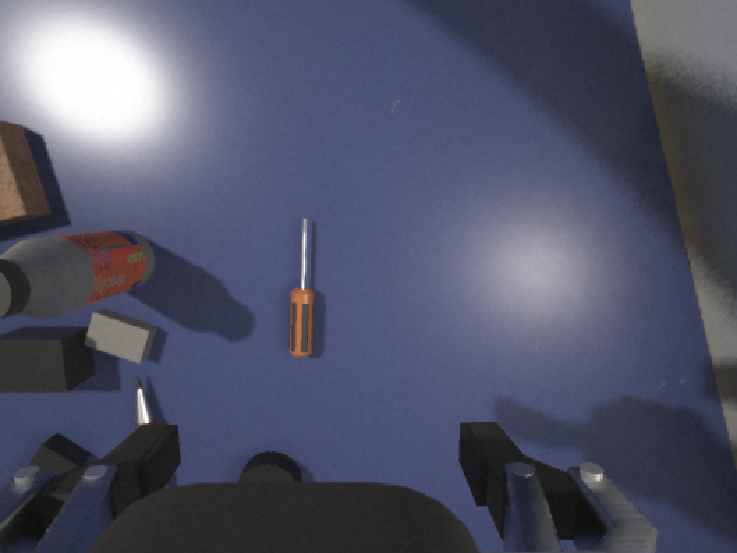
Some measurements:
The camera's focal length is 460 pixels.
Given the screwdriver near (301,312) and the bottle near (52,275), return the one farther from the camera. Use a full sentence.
Measured from the camera, the farther of the screwdriver near (301,312) and the bottle near (52,275) is the screwdriver.
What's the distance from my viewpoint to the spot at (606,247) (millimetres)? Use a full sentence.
The spot at (606,247) lies at roughly 358 millimetres from the camera.
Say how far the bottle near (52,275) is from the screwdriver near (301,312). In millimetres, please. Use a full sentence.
The direct distance between the bottle near (52,275) and the screwdriver near (301,312) works out to 159 millimetres.
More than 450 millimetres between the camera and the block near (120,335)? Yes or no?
no
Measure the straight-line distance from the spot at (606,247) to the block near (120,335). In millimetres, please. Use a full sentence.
The spot at (606,247) and the block near (120,335) are 378 millimetres apart.
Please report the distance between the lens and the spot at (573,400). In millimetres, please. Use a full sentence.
From the viewpoint of this photo, the spot at (573,400) is 377 millimetres away.
